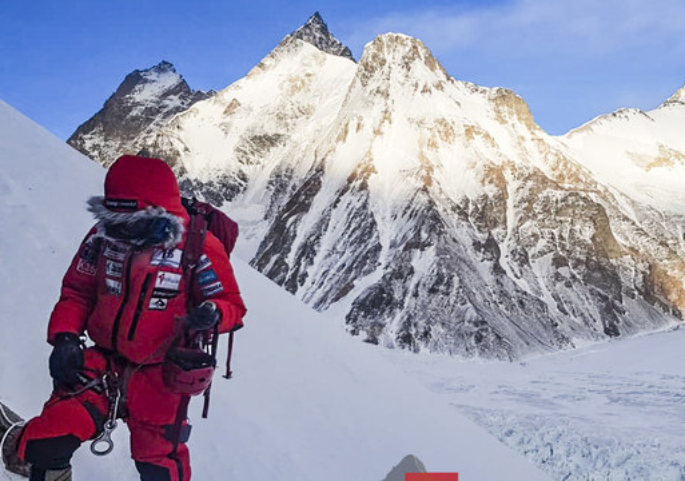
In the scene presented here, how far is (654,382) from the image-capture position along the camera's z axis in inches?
1502

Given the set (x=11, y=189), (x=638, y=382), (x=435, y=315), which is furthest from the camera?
(x=435, y=315)

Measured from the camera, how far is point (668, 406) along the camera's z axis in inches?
1159

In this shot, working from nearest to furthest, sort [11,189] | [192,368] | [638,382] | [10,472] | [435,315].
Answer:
[192,368] → [10,472] → [11,189] → [638,382] → [435,315]

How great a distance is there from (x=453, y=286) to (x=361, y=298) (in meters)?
11.1

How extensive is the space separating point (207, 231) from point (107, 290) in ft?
2.41

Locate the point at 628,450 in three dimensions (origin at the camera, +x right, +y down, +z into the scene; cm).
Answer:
(778, 573, 1719)

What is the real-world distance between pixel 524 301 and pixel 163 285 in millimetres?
77382

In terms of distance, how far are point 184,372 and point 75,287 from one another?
3.03 feet

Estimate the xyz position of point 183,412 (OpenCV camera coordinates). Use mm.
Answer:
(-1001, 1081, 3919)

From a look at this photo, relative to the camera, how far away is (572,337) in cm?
7534

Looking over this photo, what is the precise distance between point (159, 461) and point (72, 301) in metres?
1.13

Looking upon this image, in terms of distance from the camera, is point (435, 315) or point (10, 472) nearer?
point (10, 472)

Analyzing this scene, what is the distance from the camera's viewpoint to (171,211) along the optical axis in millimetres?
4049

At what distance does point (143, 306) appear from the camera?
3.83 m

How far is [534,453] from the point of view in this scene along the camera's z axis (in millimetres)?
17080

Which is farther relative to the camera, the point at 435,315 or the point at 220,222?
the point at 435,315

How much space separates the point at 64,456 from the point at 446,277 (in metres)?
71.8

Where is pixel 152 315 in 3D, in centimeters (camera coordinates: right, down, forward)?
(-117, 47, 386)

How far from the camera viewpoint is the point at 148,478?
3833 mm

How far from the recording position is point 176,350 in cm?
374

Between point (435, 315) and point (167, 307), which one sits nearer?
point (167, 307)

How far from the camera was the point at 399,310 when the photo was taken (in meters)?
72.4
